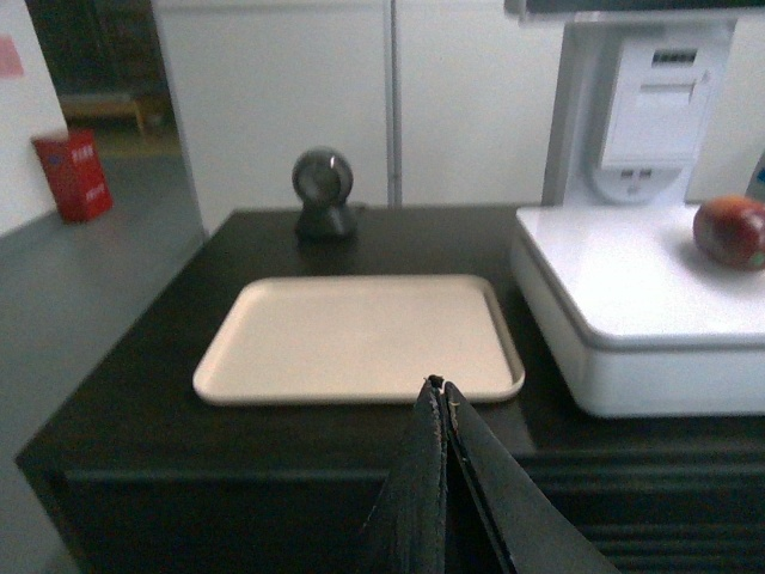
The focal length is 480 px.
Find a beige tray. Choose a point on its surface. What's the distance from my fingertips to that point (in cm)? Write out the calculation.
Where the fingertips would meet: pixel (435, 406), depth ~ 10.0 cm
Beige tray: pixel (314, 340), depth ~ 50.6 cm
Ahead = object depth - fingertip depth = 50.6 - 10.0 = 40.6 cm
Right of the fingertips ~ -9.1 cm
Down from the fingertips ~ 2.2 cm
Total distance = sqrt(ahead**2 + right**2 + down**2) = sqrt(40.6**2 + (-9.1)**2 + 2.2**2) = 41.7 cm
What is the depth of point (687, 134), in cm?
58.0
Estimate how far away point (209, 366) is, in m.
0.460
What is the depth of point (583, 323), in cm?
36.6
